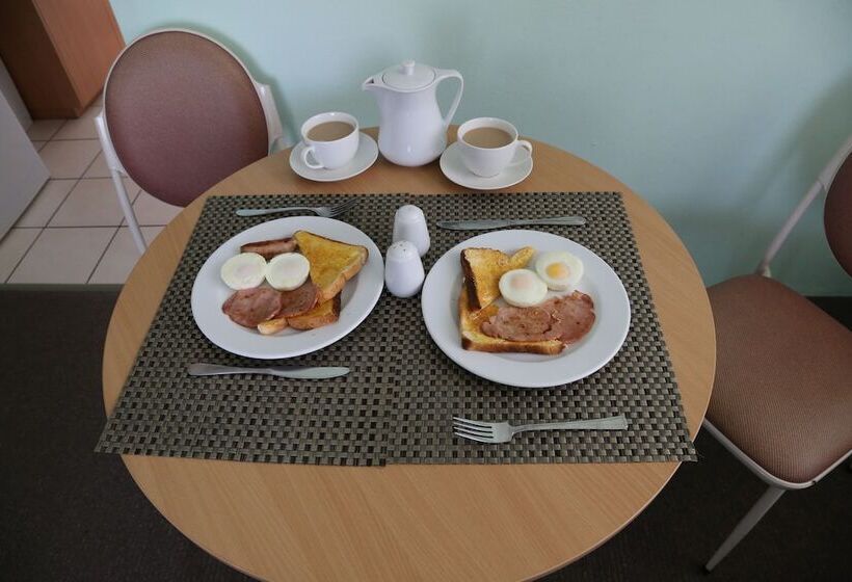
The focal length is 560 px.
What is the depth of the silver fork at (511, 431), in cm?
70.7
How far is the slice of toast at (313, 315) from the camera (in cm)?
82.7
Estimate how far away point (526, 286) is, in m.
0.830
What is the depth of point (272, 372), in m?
0.783
